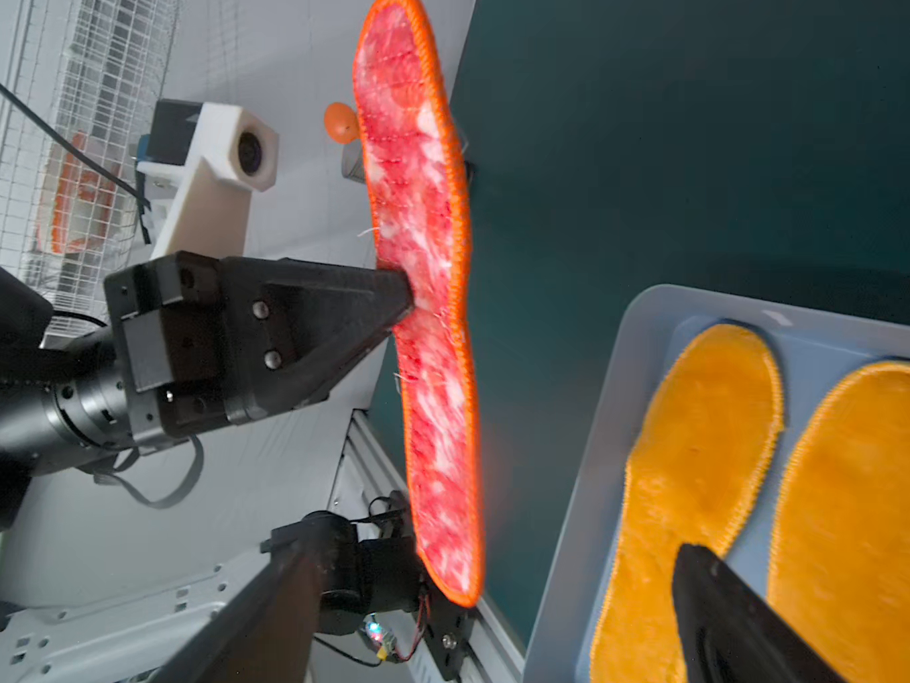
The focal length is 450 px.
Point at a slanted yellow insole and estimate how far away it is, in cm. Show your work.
Position in the image: (713, 420)
Edge pixels: (622, 511), (727, 548)
Size in pixels = √((727 − 622)² + (548 − 511)²) = 111 px
Actual size ≈ 6.1 cm
Distance = focal length × actual size ÷ size in pixels = 450 × 6.1 ÷ 111 = 24.7 cm
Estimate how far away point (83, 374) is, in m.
0.186
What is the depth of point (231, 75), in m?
0.560
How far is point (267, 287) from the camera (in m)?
0.182
